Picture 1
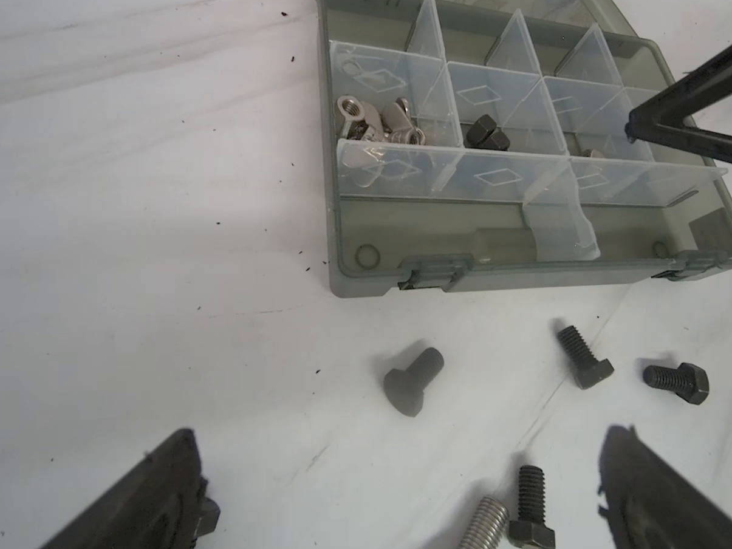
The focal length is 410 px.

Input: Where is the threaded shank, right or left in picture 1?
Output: Right
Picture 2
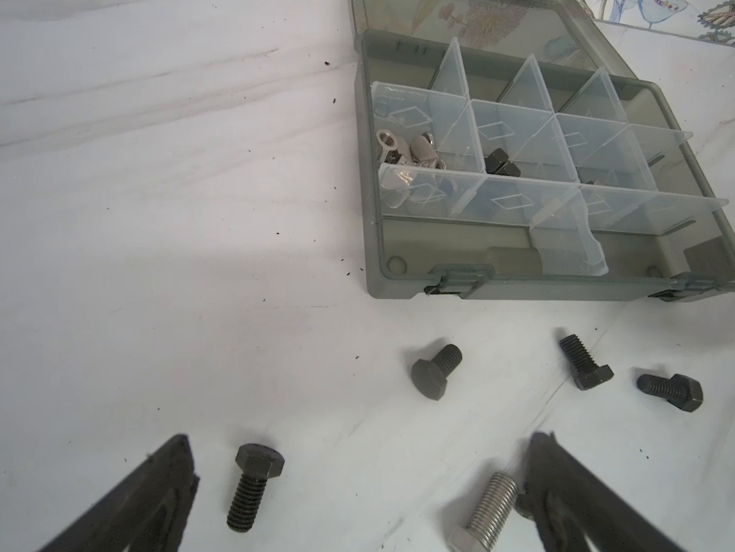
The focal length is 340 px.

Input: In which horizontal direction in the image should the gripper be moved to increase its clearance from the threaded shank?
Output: Left
